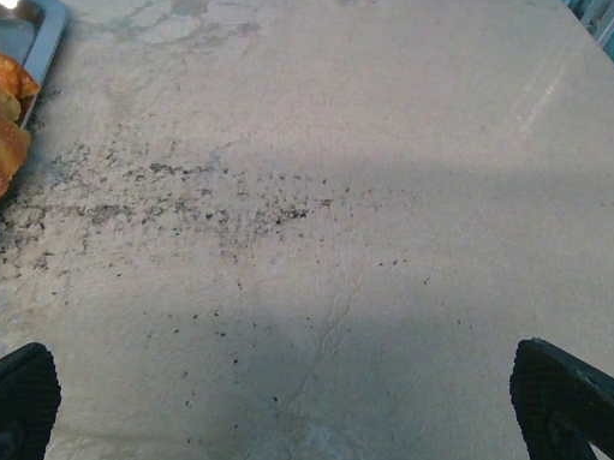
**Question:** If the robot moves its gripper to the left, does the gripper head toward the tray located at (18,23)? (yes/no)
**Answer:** yes

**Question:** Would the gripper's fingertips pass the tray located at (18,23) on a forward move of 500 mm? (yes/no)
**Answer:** yes

